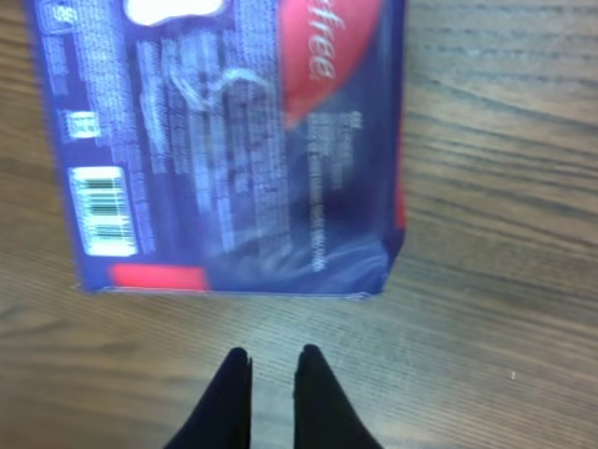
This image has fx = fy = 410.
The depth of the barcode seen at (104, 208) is 135 millimeters.
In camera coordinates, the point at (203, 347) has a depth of 214 millimeters.
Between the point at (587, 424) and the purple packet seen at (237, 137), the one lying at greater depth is the point at (587, 424).
